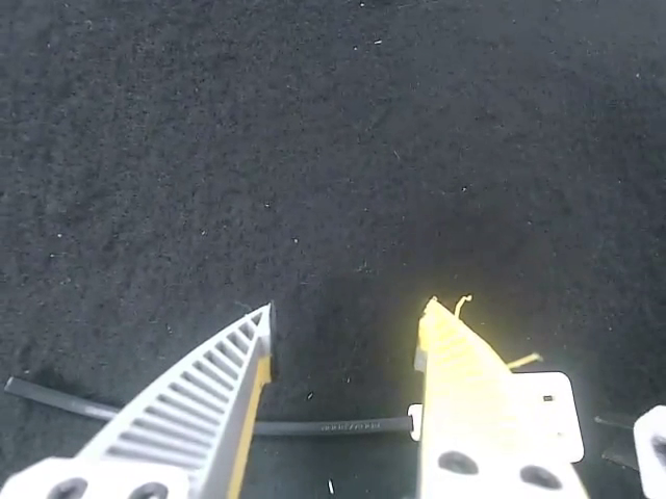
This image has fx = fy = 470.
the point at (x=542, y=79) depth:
25.2 centimetres.
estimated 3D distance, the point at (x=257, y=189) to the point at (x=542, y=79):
16.6 centimetres.
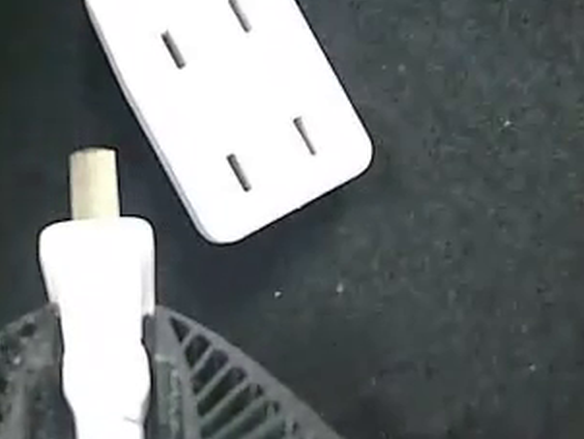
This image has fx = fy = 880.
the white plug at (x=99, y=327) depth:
11.9 centimetres.
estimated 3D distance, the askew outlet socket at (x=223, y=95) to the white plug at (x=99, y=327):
4.0 centimetres.
